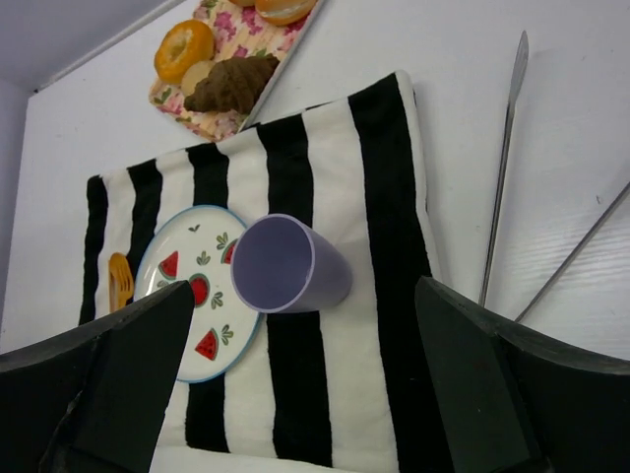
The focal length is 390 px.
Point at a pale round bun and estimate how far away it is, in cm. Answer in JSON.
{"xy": [279, 19], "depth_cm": 47.3}
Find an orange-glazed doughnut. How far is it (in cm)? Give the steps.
Position in the image: (187, 44)
Endpoints: (156, 71), (209, 28)
Apparent size = √((209 − 156)² + (71 − 28)²) = 68 px
True size ≈ 9.7 cm
Distance from the camera = focal length × true size / apparent size = 390 × 9.7 / 68 = 55.6 cm
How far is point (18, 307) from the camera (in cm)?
66.7
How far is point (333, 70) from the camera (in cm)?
44.6
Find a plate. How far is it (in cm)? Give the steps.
Position in the image: (191, 250)
Endpoints: (181, 211), (208, 379)
Apparent size = √((208 − 181)² + (379 − 211)²) = 170 px
True size ≈ 20.5 cm
Distance from the camera = focal length × true size / apparent size = 390 × 20.5 / 170 = 47.0 cm
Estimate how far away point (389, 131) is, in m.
0.381
